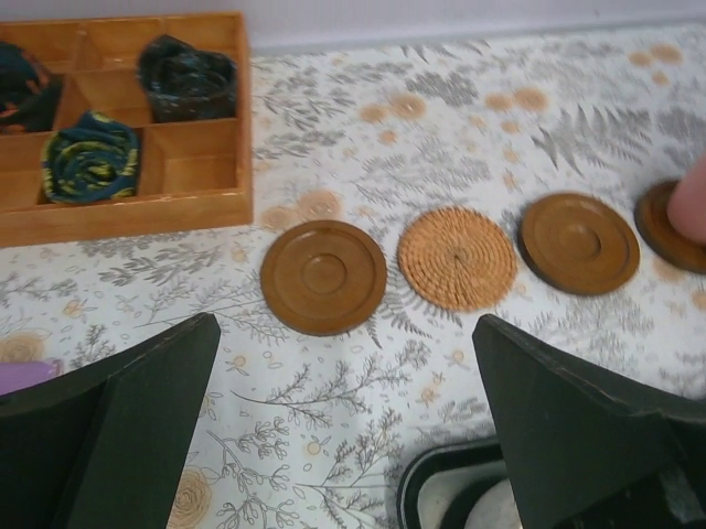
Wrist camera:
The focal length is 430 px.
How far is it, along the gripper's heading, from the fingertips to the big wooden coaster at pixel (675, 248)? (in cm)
Approx. 18.6 cm.

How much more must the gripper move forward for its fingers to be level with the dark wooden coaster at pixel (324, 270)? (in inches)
I'd say 6.3 in.

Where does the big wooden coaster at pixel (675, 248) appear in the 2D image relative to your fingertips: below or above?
In the 2D image, the big wooden coaster at pixel (675, 248) is above the fingertips.

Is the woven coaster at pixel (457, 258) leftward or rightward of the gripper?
Right, I think.

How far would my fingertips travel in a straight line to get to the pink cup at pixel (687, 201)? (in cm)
The fingertips are 38.7 cm from the pink cup at pixel (687, 201).

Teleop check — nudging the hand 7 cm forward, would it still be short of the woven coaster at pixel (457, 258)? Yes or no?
Yes

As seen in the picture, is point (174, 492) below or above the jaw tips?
In the picture, point (174, 492) is below the jaw tips.

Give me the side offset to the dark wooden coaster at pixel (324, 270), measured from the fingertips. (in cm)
I'd say 2.3 cm left.

